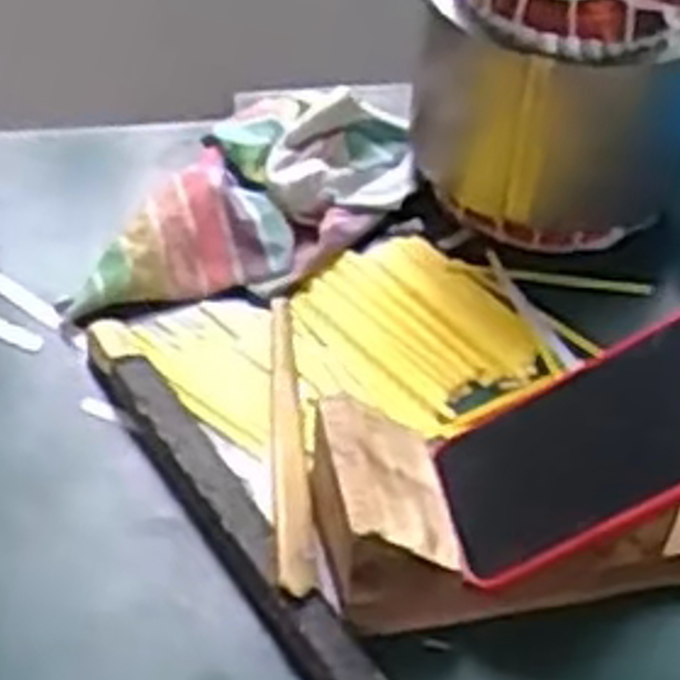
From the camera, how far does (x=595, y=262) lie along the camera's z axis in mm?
817

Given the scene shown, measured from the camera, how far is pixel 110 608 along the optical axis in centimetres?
63.8

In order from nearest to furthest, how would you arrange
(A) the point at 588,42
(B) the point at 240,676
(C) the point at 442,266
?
(B) the point at 240,676 < (A) the point at 588,42 < (C) the point at 442,266

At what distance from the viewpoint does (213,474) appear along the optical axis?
2.194ft

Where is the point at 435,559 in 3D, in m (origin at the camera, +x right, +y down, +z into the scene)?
(0.039, 0.091, 0.619)

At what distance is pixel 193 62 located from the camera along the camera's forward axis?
1.53 metres

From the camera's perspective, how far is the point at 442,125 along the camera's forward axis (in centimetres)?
85.2

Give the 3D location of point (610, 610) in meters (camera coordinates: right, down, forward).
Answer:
(0.117, 0.117, 0.653)

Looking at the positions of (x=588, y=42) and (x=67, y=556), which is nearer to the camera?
(x=67, y=556)

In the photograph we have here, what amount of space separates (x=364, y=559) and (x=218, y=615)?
0.07m

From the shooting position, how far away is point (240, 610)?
62.6cm

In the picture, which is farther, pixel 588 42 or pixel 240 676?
pixel 588 42

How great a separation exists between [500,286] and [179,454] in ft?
0.71

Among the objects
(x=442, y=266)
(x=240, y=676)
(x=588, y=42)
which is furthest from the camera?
(x=442, y=266)

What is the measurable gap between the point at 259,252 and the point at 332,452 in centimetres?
19.3

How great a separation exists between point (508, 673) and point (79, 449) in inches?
8.70

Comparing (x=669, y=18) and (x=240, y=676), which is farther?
(x=669, y=18)

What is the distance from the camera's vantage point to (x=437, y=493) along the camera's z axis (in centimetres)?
64.3

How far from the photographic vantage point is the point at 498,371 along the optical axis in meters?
0.74

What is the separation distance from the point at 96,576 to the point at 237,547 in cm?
6.5

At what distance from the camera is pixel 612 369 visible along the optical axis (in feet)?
2.12

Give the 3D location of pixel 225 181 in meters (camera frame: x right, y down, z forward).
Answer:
(-0.061, -0.084, 0.796)

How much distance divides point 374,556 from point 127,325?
0.21 m
